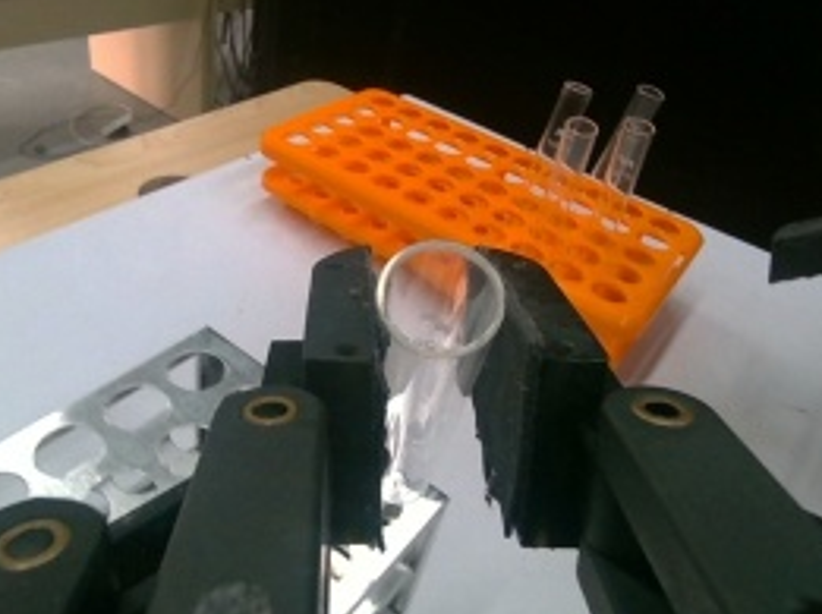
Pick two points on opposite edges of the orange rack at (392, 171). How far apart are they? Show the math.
True span ≈ 24.3 cm
Opposite edges: (282, 124), (667, 297)
Apparent span = √((667 - 282)² + (297 - 124)²) = 422 px
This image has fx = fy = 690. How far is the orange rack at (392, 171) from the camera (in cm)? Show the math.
Distance from the camera = focal length × true span / apparent span = 690 × 24.3 / 422 = 39.7 cm
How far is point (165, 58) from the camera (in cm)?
192.1
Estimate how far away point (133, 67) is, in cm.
205.4
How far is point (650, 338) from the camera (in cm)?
38.5
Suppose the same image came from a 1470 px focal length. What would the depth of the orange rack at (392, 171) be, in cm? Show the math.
Distance from the camera = focal length × true span / apparent span = 1470 × 24.3 / 422 = 84.6 cm
